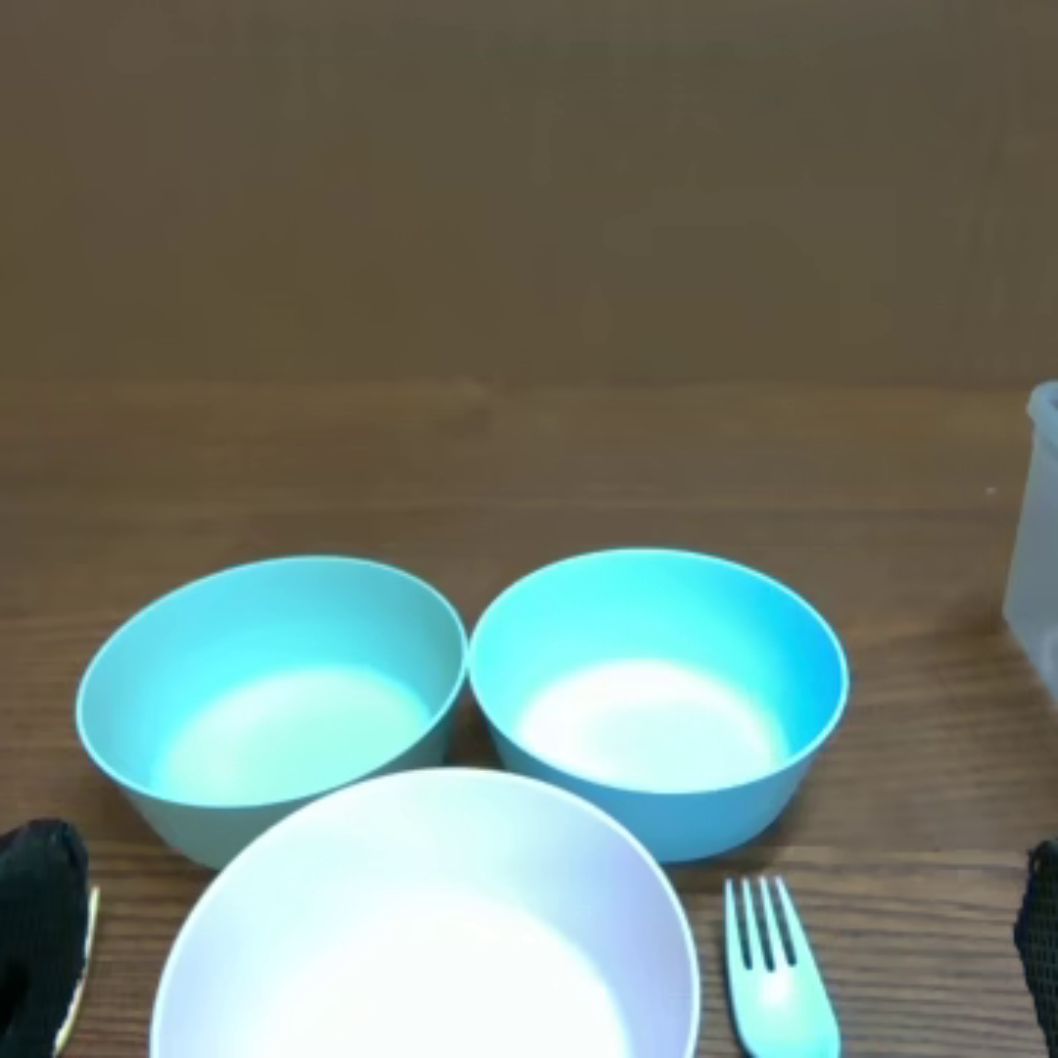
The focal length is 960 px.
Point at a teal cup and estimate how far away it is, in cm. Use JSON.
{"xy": [268, 692], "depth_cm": 35.1}
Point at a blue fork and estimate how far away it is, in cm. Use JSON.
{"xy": [777, 1000], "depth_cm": 24.8}
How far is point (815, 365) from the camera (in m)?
0.600
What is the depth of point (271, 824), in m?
0.258
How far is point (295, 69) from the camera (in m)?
0.517
